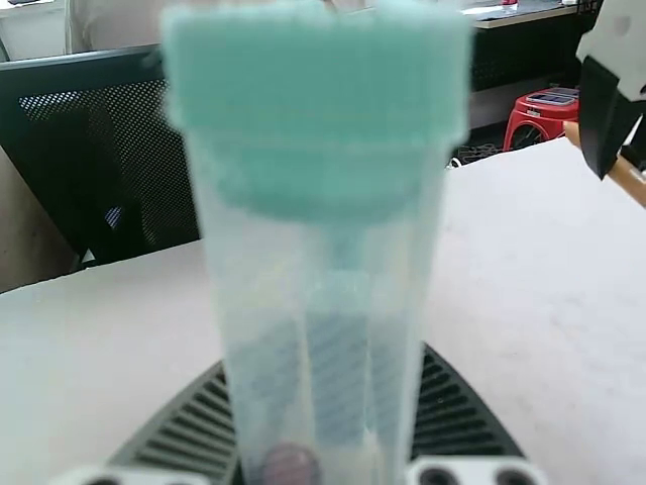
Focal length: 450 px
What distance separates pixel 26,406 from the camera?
roughly 12.7 inches

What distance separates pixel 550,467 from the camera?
roughly 8.3 inches

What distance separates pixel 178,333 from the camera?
roughly 14.0 inches

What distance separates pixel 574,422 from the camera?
roughly 8.9 inches

